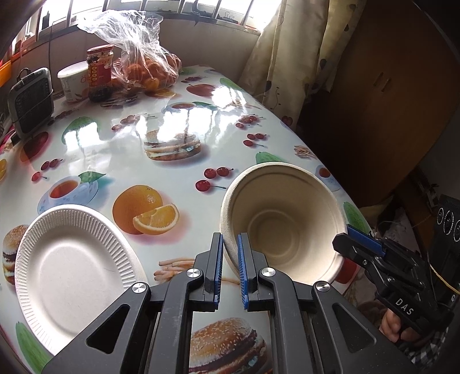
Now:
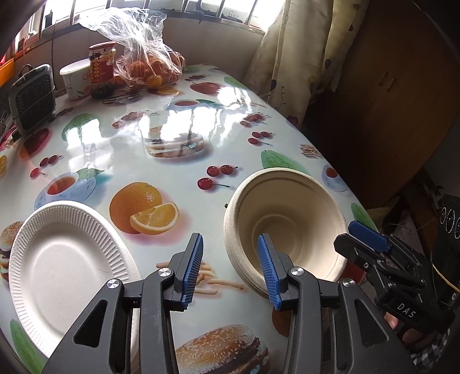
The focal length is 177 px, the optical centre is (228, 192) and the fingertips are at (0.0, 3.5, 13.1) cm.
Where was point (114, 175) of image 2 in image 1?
[116, 178]
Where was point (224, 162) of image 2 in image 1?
[220, 164]
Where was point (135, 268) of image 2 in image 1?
[140, 267]
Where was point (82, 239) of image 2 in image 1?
[88, 240]
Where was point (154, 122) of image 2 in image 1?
[152, 126]
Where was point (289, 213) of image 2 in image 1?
[287, 209]
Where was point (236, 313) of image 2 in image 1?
[233, 307]
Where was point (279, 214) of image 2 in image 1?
[276, 210]
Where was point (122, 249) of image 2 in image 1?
[128, 249]
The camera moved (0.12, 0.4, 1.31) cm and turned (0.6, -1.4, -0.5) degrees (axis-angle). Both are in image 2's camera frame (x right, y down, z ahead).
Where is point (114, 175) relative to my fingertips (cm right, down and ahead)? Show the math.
Same point in image 1: (116, 178)
Lens distortion: too large to triangulate
Depth by eye: about 19.3 cm
Right of the camera: about -14.7 cm
Down from the camera: about -2.3 cm
Offset = (right, down, depth) - fingertips = (-14.7, -2.3, 19.3) - (0.0, 3.5, 13.1) = (-14.7, -5.8, 6.2) cm
Between the fingers? no
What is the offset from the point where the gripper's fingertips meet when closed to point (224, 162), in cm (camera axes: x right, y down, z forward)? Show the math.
Same point in image 1: (220, 164)
Lens distortion: small
With the camera's turn undone = (220, 164) rotated by (-0.6, 1.4, 0.5) degrees = (225, 166)
Parallax in y = 166 - 162 = 4 px, too small to triangulate
Depth by eye: about 26.0 cm
Right of the camera: about -0.7 cm
Down from the camera: about -4.6 cm
Offset = (right, down, depth) - fingertips = (-0.7, -4.6, 26.0) - (0.0, 3.5, 13.1) = (-0.7, -8.1, 12.9) cm
Between the fingers? no
